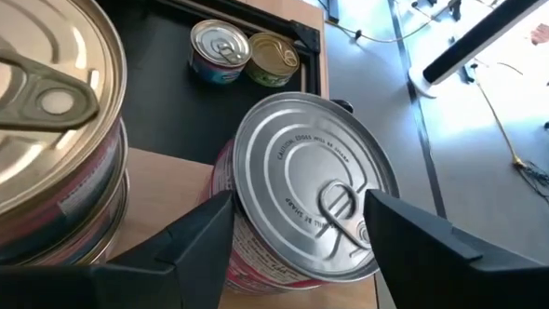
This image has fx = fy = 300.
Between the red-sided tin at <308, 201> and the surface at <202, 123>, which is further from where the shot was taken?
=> surface at <202, 123>
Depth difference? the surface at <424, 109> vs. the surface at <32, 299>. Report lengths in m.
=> 2.091
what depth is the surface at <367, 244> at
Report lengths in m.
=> 0.127
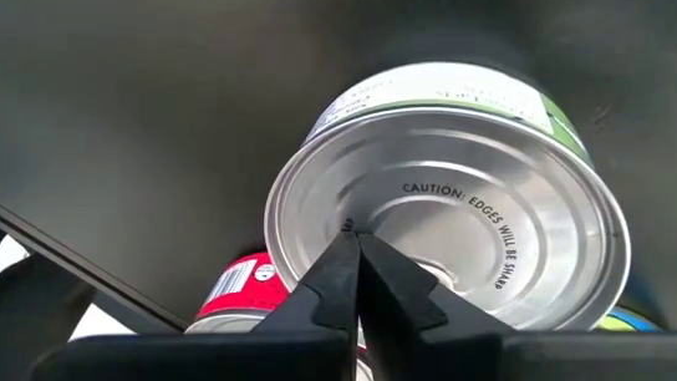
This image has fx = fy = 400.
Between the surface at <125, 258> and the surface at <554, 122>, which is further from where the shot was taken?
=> surface at <125, 258>
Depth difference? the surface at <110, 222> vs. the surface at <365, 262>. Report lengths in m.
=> 0.090
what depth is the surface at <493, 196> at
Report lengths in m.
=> 0.097
